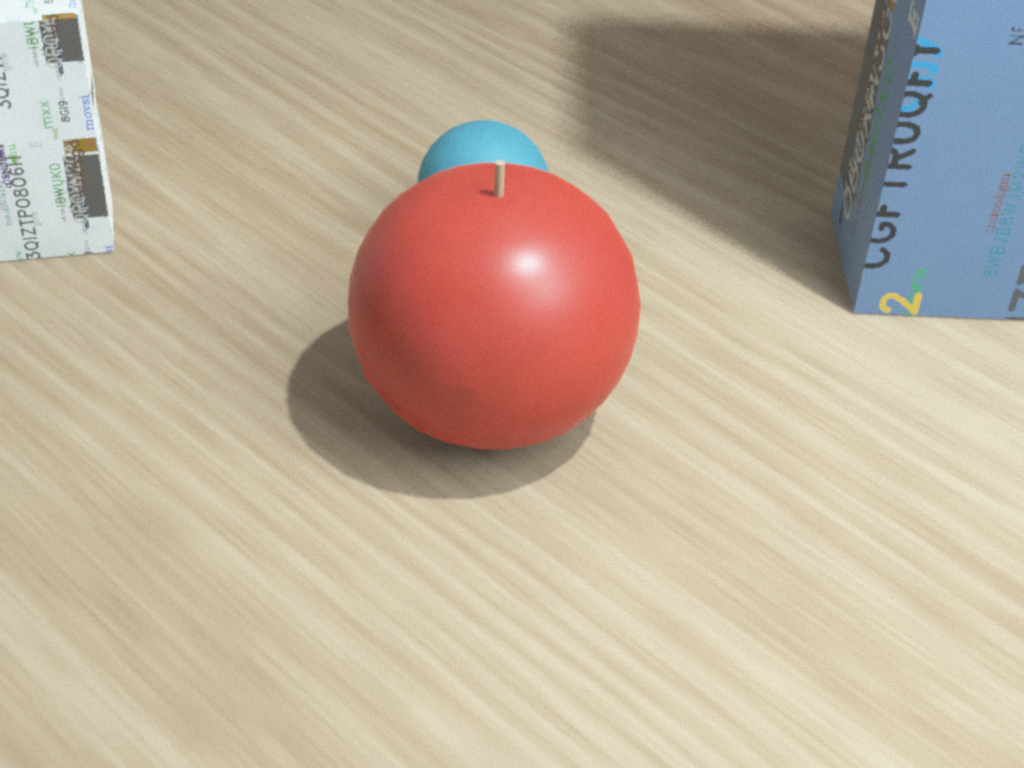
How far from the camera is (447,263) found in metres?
0.407

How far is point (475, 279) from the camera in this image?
15.93 inches

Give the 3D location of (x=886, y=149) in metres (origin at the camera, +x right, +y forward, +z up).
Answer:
(0.110, 0.472, 0.069)

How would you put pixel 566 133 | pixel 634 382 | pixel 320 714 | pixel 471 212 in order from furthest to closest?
1. pixel 566 133
2. pixel 634 382
3. pixel 471 212
4. pixel 320 714

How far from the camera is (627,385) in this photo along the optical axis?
0.477 metres

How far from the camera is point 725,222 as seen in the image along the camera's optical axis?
54.2cm

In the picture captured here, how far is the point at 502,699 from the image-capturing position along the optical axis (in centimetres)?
38.9

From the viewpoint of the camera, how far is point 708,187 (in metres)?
0.557

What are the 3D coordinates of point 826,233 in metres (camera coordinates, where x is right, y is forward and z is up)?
(0.106, 0.539, 0.051)

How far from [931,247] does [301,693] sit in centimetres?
23.6

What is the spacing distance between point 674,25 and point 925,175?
19.7 cm

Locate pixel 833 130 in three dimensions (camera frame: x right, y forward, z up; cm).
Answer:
(11.8, 58.7, 9.3)

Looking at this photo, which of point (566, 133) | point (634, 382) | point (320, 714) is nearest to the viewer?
point (320, 714)

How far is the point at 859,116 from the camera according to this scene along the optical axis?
50.9 centimetres

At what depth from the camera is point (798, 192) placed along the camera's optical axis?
1.826ft

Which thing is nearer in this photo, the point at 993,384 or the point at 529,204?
the point at 529,204

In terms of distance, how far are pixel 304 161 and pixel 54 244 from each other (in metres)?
0.094

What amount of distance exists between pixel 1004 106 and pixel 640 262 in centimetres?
12.5

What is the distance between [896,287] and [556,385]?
141 mm

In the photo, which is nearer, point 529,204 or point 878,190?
point 529,204

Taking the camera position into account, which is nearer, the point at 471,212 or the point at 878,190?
the point at 471,212

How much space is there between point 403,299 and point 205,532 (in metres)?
0.083

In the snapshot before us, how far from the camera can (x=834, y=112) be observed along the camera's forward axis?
597mm
